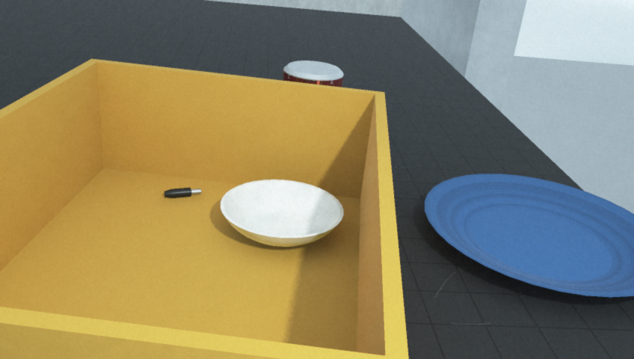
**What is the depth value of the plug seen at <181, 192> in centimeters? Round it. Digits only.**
60

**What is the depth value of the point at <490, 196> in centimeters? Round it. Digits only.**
66

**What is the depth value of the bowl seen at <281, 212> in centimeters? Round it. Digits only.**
59

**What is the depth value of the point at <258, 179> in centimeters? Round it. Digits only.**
64

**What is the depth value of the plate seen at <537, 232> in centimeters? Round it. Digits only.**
61

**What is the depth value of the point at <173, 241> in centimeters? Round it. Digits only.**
53

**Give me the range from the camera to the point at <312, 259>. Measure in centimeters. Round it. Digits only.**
53

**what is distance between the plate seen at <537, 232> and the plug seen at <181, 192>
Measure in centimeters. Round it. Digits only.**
36

